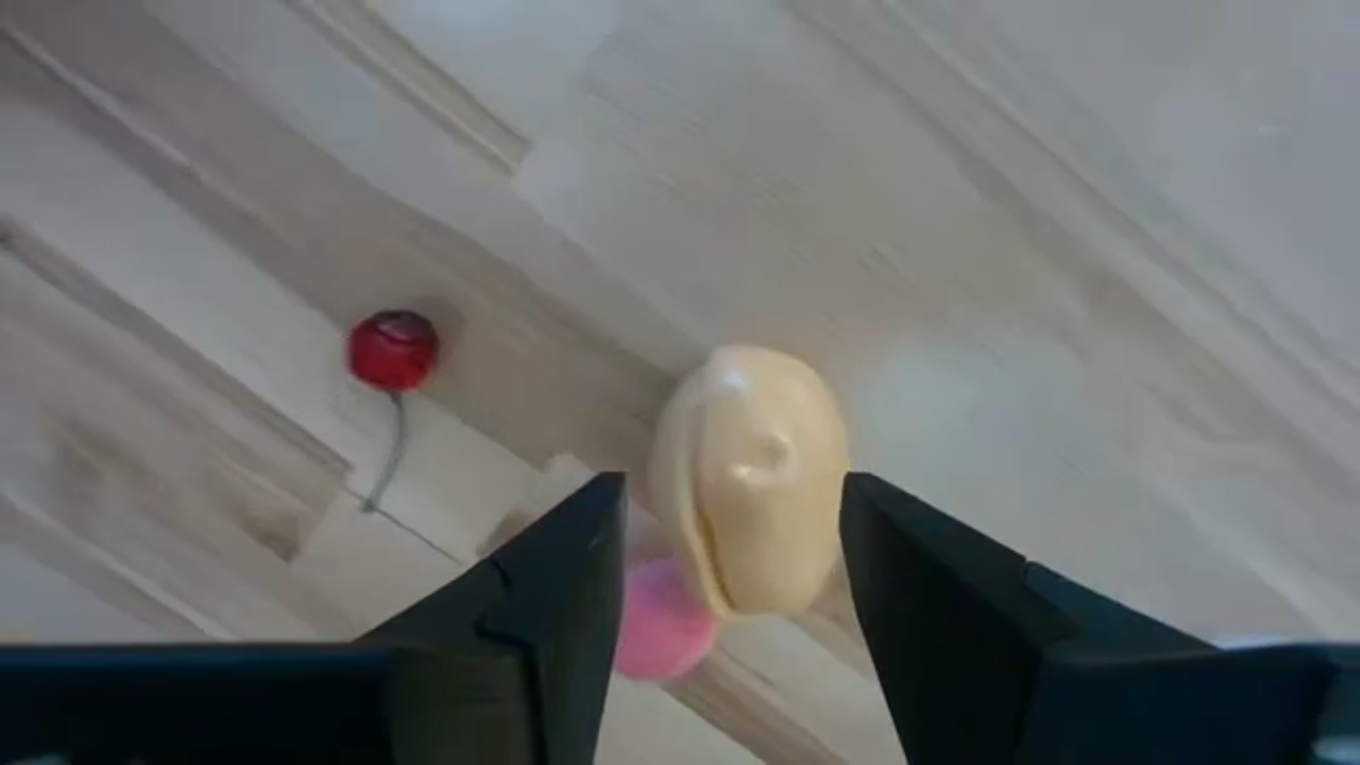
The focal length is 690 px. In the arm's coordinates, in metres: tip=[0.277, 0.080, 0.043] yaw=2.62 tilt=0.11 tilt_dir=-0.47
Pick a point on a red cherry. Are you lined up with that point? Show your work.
Red cherry: at (394, 351)
Spot straight below the gripper: (753, 440)
Gap right in the picture ≈ -0.083 m
Gap up in the picture ≈ 0.010 m
Picture right, in the arm's axes = (cos(yaw), sin(yaw)) = (cos(2.62), sin(2.62)) = (-0.867, 0.498)
Picture up, in the arm's axes = (-sin(yaw), cos(yaw)) = (-0.498, -0.867)
Move = gap right × picture right + gap up × picture up = -0.083 × (-0.867, 0.498) + 0.010 × (-0.498, -0.867) = (0.067, -0.050) m
Goal = tip + move = (0.277, 0.080) + (0.067, -0.050) = (0.344, 0.030) m
Distance to move = √(0.067² + (-0.050)²) = 0.084 m
Lined up (within 0.02 m)? 0.084 ≥ 0.02, so no
